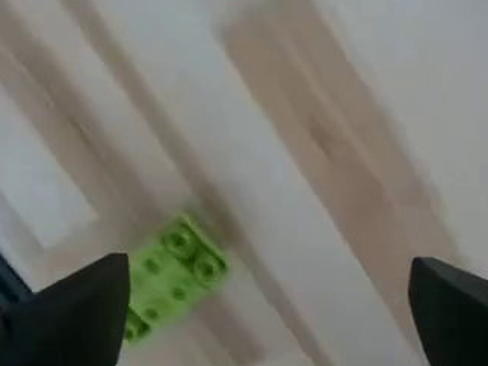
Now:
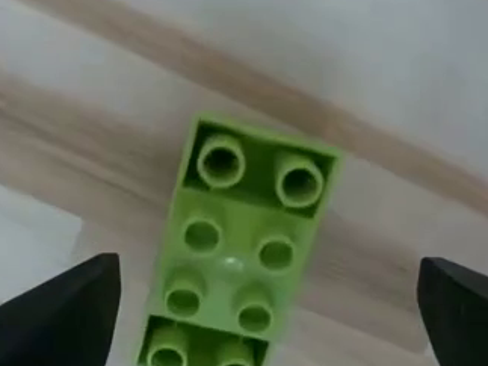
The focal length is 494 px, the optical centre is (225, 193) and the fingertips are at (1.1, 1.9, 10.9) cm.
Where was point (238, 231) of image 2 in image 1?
[168, 274]
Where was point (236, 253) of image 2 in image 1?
[161, 283]
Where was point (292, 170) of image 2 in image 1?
[205, 261]
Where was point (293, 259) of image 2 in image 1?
[185, 300]
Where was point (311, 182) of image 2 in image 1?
[213, 273]
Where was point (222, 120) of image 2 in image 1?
[191, 222]
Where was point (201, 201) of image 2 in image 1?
[161, 253]
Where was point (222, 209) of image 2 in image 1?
[168, 261]
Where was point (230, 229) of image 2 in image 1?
[165, 271]
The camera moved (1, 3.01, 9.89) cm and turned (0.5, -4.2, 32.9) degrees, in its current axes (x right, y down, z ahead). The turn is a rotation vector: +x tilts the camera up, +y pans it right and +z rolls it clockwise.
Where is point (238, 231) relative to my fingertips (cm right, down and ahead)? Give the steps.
In image 1: (168, 274)
Lens distortion: small
Without the rotation = (168, 274) rotated by (-0.5, 4.2, -32.9) degrees = (257, 286)
Disparity in y = 286 - 231 = 55 px
Pixels from centre = 286 - 193 = 93 px
Depth = (focal length · move down - pixels from centre · move ahead) / disparity = (494 · 3.01 - 93 · 9.89) / 55 = (1486.94 - 919.77) / 55 = 567.17 / 55 = 10.3 cm
Right of the camera = (x - centre x) · depth / focal length = (238 - 225) · 10.3 / 494 = 0.3 cm
Down from the camera = (y - centre y) · depth / focal length = (231 - 193) · 10.3 / 494 = 0.8 cm
From the fingertips = (right, down, depth) - fingertips = (0.3, 0.8, 10.3) - (1.1, 1.9, 10.9) = (-0.8, -1.1, -0.6) cm
Between the fingers? maybe
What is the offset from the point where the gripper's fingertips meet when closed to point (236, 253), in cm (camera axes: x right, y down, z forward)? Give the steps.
In image 1: (161, 283)
Lens distortion: small
Without the rotation = (161, 283) rotated by (-0.5, 4.2, -32.9) degrees = (256, 297)
Disparity in y = 297 - 253 = 44 px
Pixels from centre = 297 - 193 = 104 px
Depth = (focal length · move down - pixels from centre · move ahead) / disparity = (494 · 3.01 - 104 · 9.89) / 44 = (1486.94 - 1028.56) / 44 = 458.38 / 44 = 10.4 cm
Right of the camera = (x - centre x) · depth / focal length = (236 - 225) · 10.4 / 494 = 0.2 cm
Down from the camera = (y - centre y) · depth / focal length = (253 - 193) · 10.4 / 494 = 1.3 cm
From the fingertips = (right, down, depth) - fingertips = (0.2, 1.3, 10.4) - (1.1, 1.9, 10.9) = (-0.9, -0.6, -0.5) cm
Between the fingers? yes
